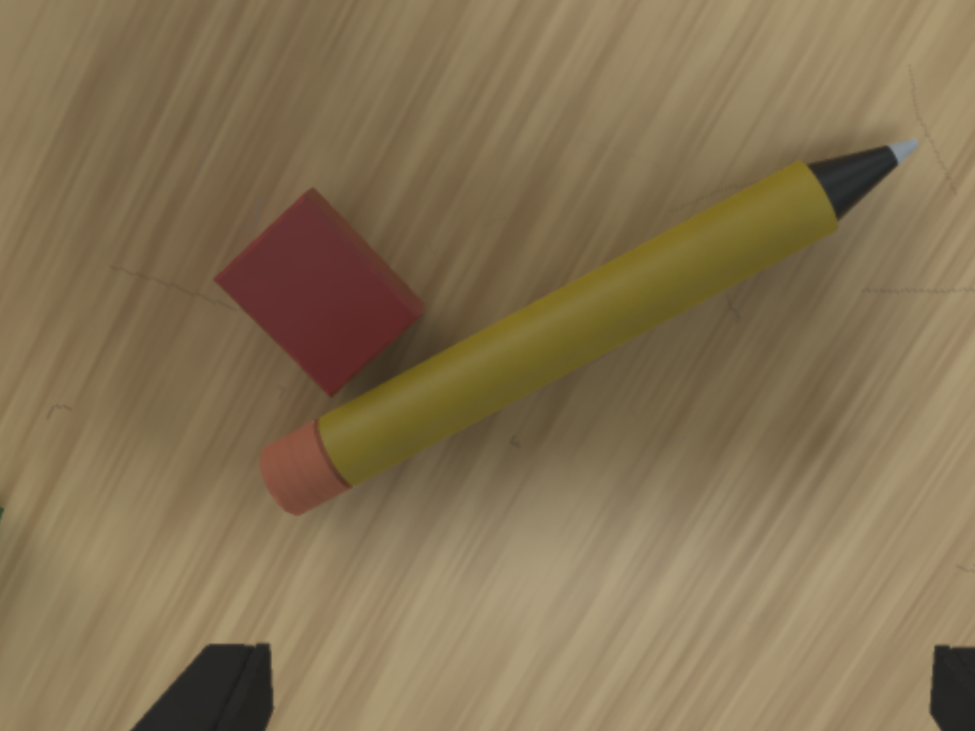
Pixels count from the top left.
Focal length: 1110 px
[request] By how much should the gripper move forward to bring its tips level with the marker?
A. 0.162 metres
B. 0.343 metres
C. 0.036 metres
D. 0.077 metres
[reply] C
[request] How far forward until the jaws are level with pixel (355, 340)?
A. 0.037 metres
B. 0.020 metres
C. 0.011 metres
D. 0.006 metres
[reply] A
[request] Which way should the end effector shift to line up with the block at (320, 291), left or right?
A. left
B. right
[reply] A
[request] How far off is pixel (295, 99) from the fingertips in each gripper direction?
A. 0.049 metres to the left, then 0.077 metres up, then 0.048 metres forward
B. 0.049 metres to the right, then 0.077 metres up, then 0.048 metres forward
C. 0.049 metres to the left, then 0.077 metres down, then 0.048 metres forward
D. 0.049 metres to the right, then 0.077 metres down, then 0.048 metres forward
[reply] A
[request] How far ahead of your fingertips is the block at (320, 291), counting only the way the gripper faces?
A. 0.037 metres
B. 0.025 metres
[reply] A
[request] Is pixel (355, 340) left or right of the robot hand?
A. left
B. right
[reply] A
[request] How far is the marker displaced vertically from the end effector's aim, in the end effector frame?
A. 0.041 metres down
B. 0.041 metres up
[reply] B
